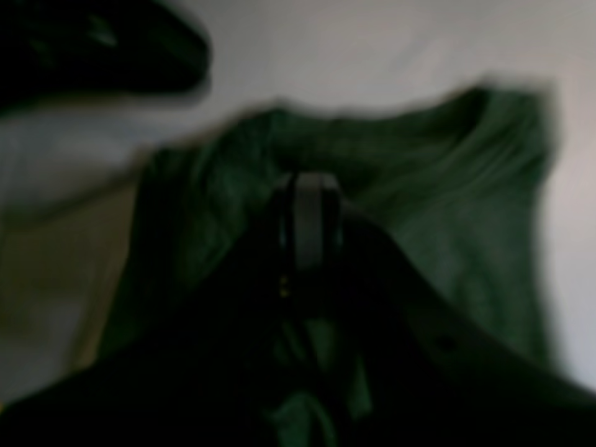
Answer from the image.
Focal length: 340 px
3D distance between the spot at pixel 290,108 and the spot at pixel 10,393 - 25.3 centimetres.
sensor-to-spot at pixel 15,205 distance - 24.1 centimetres.
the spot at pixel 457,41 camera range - 20.3 centimetres.
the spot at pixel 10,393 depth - 22.4 centimetres.
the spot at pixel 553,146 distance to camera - 17.7 centimetres.
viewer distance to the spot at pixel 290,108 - 21.6 centimetres.
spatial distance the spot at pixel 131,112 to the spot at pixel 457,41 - 21.6 centimetres.
